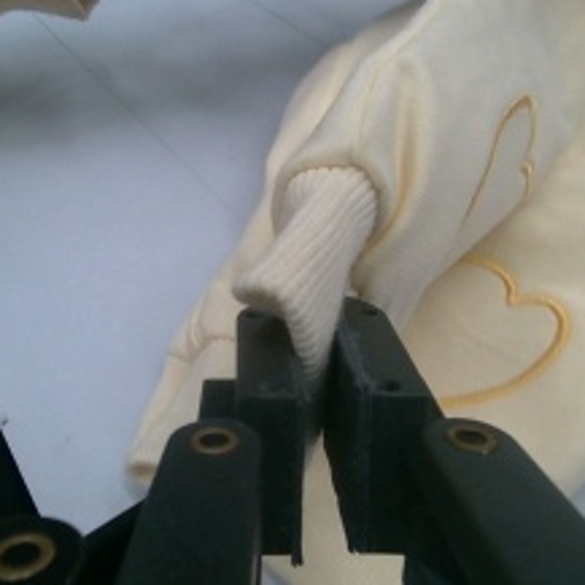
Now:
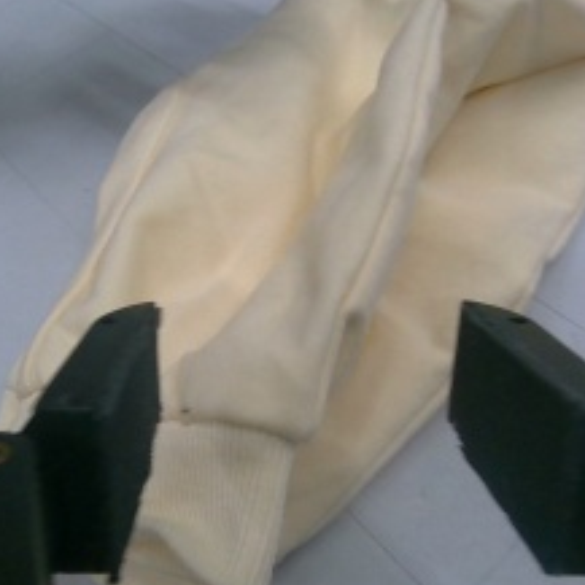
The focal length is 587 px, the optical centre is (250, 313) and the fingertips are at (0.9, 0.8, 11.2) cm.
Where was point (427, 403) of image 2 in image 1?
out of view
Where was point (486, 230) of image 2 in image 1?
out of view
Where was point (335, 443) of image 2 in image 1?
[540, 446]
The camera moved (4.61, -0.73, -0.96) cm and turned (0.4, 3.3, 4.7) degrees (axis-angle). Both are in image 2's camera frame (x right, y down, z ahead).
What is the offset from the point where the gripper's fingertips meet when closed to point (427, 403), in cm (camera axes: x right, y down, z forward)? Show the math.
Match in image 1: out of view, so can't triangulate
Depth by eye: about 17.0 cm
Right of the camera = (x - centre x) * depth / focal length = (427 - 250) * 17.0 / 587 = 5.1 cm
Down from the camera = (y - centre y) * depth / focal length = (403 - 313) * 17.0 / 587 = 2.6 cm
Offset = (right, down, depth) - fingertips = (5.1, 2.6, 17.0) - (0.9, 0.8, 11.2) = (4.2, 1.8, 5.8) cm
If I closed now, would that point be between the fingertips? no
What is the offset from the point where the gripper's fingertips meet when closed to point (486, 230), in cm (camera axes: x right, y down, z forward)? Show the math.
Match in image 1: out of view, so can't triangulate
Depth by eye: about 19.0 cm
Right of the camera = (x - centre x) * depth / focal length = (486 - 250) * 19.0 / 587 = 7.6 cm
Down from the camera = (y - centre y) * depth / focal length = (230 - 313) * 19.0 / 587 = -2.7 cm
Offset = (right, down, depth) - fingertips = (7.6, -2.7, 19.0) - (0.9, 0.8, 11.2) = (6.7, -3.5, 7.8) cm
If I closed now, would that point be between the fingertips? no
